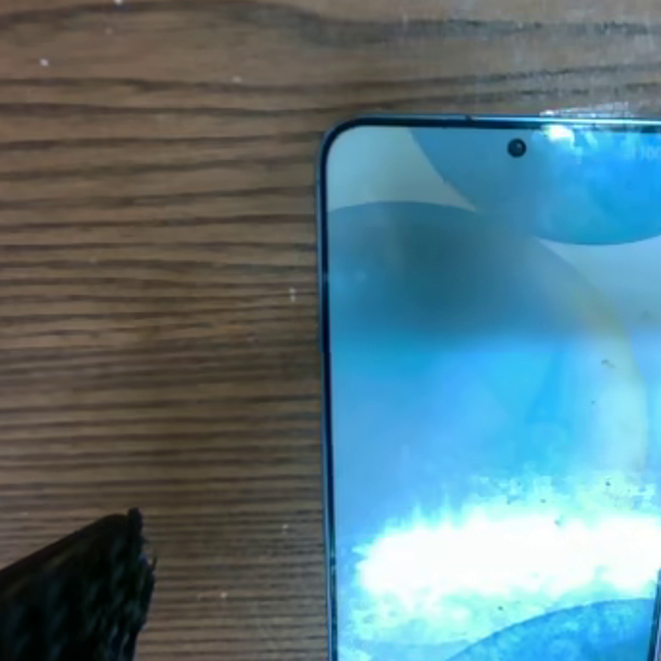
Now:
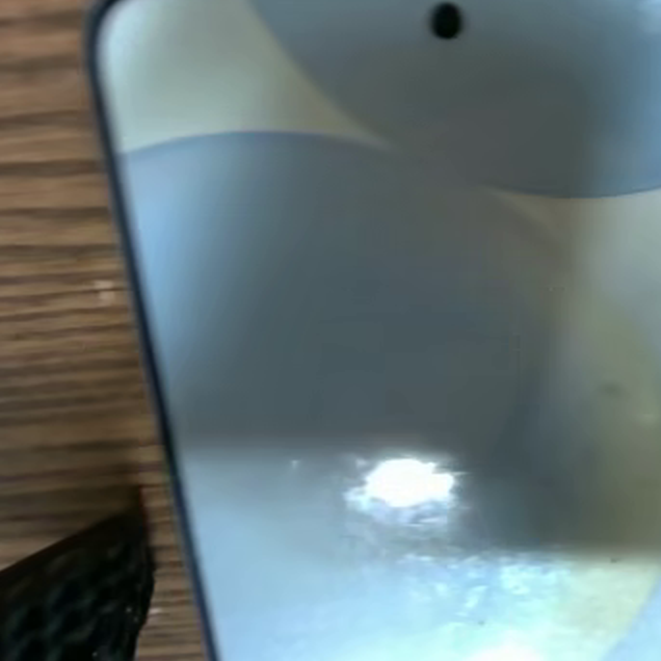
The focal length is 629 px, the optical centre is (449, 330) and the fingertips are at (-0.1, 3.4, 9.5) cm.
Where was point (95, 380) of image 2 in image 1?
[275, 353]
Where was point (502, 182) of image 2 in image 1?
[543, 234]
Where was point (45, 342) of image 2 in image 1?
[248, 326]
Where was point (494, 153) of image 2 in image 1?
[539, 218]
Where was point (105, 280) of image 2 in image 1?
[293, 288]
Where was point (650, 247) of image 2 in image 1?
[628, 275]
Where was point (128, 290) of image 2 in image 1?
[308, 294]
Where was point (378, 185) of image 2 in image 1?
[474, 235]
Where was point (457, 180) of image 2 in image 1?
[518, 233]
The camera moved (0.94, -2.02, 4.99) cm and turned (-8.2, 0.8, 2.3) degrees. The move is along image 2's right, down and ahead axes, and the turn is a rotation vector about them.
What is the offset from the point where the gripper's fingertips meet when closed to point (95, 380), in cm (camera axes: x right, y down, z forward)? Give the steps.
Match in image 1: (275, 353)
Lens distortion: small
Corrected for the turn = (275, 353) rotated by (8.2, -0.8, -2.3) degrees = (264, 270)
Shift in x = 264 - 95 = 169 px
Pixels from centre = 264 - 449 = -185 px
Depth = (focal length * move right - pixels from centre * move ahead) / shift = (629 * 0.94 - (-185) * 4.99) / 169 = (591.26 - (-923.15)) / 169 = 1514.41 / 169 = 9.0 cm
Right of the camera = (x - centre x) * depth / focal length = (95 - 449) * 9.0 / 629 = -5.1 cm
Down from the camera = (y - centre y) * depth / focal length = (380 - 330) * 9.0 / 629 = 0.7 cm
Offset = (right, down, depth) - fingertips = (-5.1, 0.7, 9.0) - (-0.1, 3.4, 9.5) = (-5.0, -2.7, -0.5) cm
Between the fingers? no
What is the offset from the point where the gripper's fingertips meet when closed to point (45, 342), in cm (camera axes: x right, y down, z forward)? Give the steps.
Match in image 1: (248, 326)
Lens distortion: small
Corrected for the turn = (248, 326) rotated by (8.2, -0.8, -2.3) degrees = (234, 243)
Shift in x = 234 - 45 = 189 px
Pixels from centre = 234 - 449 = -215 px
Depth = (focal length * move right - pixels from centre * move ahead) / shift = (629 * 0.94 - (-215) * 4.99) / 189 = (591.26 - (-1072.85)) / 189 = 1664.11 / 189 = 8.8 cm
Right of the camera = (x - centre x) * depth / focal length = (45 - 449) * 8.8 / 629 = -5.7 cm
Down from the camera = (y - centre y) * depth / focal length = (342 - 330) * 8.8 / 629 = 0.2 cm
Offset = (right, down, depth) - fingertips = (-5.7, 0.2, 8.8) - (-0.1, 3.4, 9.5) = (-5.6, -3.2, -0.7) cm
Between the fingers? no
